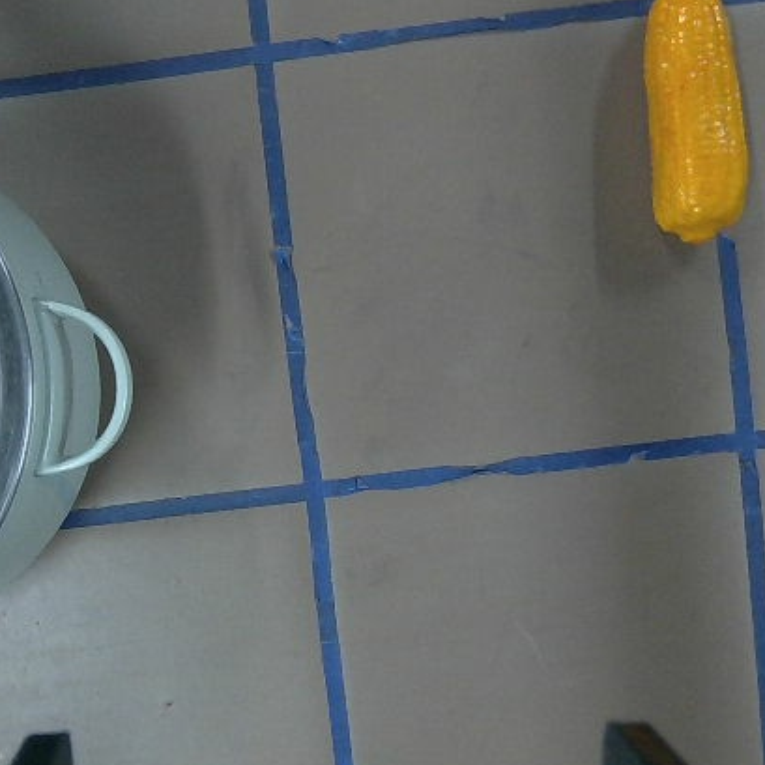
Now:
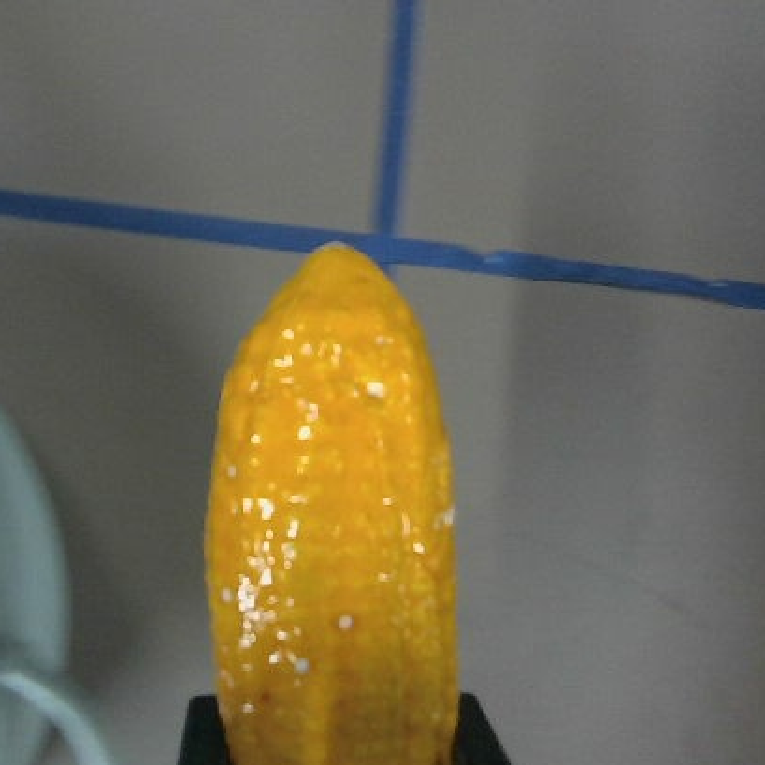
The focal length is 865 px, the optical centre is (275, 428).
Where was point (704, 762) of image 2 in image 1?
[584, 363]
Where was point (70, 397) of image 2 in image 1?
[75, 209]
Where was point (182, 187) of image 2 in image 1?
[116, 48]
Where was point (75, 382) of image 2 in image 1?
[76, 198]
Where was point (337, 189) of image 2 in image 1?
[221, 22]
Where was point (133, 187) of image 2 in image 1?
[84, 56]
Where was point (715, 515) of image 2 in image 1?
[545, 182]
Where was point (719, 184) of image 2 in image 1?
out of view
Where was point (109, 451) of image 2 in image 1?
[109, 240]
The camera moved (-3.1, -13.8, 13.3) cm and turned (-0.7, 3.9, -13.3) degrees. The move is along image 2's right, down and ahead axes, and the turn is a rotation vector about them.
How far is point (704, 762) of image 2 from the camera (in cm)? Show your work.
In image 1: (584, 363)
Lens distortion: small
Without the rotation = (584, 363) rotated by (0.7, -3.9, 13.3) degrees = (527, 419)
Shift in y = 419 - 762 = -343 px
Pixels from centre = 419 - 428 = -9 px
Depth = (focal length × move down - pixels from centre × move ahead) / shift = (865 × (-13.8) - (-9) × 13.3) / (-343) = (-11937 - (-119.7)) / (-343) = -11817.3 / (-343) = 34.5 cm
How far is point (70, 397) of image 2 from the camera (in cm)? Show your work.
In image 1: (75, 209)
Lens distortion: small
Without the rotation = (75, 209) rotated by (0.7, -3.9, 13.3) degrees = (70, 146)
Shift in y = 146 - 397 = -251 px
Pixels from centre = 146 - 428 = -282 px
Depth = (focal length × move down - pixels from centre × move ahead) / shift = (865 × (-13.8) - (-282) × 13.3) / (-251) = (-11937 - (-3750.6)) / (-251) = -8186.4 / (-251) = 32.6 cm
